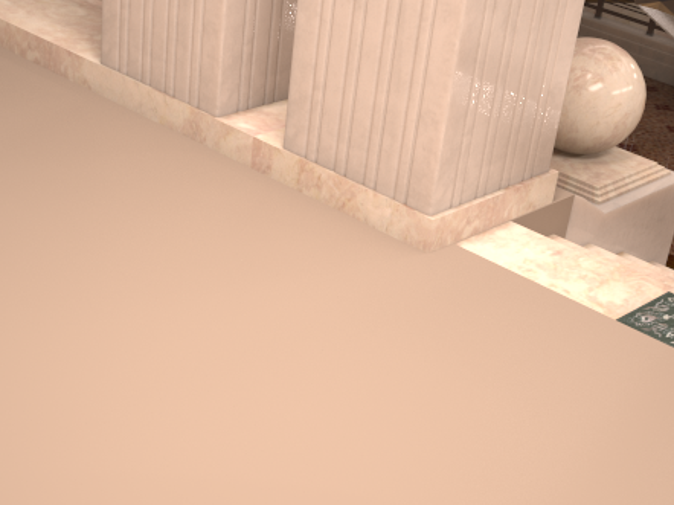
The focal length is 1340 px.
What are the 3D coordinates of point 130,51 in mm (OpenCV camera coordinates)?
(-818, -788, 5398)

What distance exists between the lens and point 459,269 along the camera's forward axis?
14.8 feet

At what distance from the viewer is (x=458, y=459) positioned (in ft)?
11.4

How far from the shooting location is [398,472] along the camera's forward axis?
3405 mm

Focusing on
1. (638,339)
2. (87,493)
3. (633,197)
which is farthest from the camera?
(633,197)

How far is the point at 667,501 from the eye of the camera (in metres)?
3.42

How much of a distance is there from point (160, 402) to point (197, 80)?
1911 mm

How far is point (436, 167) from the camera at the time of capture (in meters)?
4.48

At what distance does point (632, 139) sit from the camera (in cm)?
866

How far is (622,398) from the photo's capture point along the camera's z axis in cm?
386

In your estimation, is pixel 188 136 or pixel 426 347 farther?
pixel 188 136

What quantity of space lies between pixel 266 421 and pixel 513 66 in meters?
1.67

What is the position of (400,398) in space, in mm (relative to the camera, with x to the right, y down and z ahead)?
(176, 408, 3724)

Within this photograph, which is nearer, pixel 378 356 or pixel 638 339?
pixel 378 356

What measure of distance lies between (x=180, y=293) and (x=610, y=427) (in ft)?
4.45

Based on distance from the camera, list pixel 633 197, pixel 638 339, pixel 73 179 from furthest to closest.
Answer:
pixel 633 197 → pixel 73 179 → pixel 638 339

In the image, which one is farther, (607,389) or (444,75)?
(444,75)

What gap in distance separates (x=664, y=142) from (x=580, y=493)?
5605 millimetres

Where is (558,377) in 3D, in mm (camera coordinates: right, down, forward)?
(648, 367, 3930)

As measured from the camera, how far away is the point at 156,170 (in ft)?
16.3

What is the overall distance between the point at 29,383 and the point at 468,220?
5.78 ft

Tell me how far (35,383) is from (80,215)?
107 centimetres

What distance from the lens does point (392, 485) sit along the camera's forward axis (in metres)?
3.35
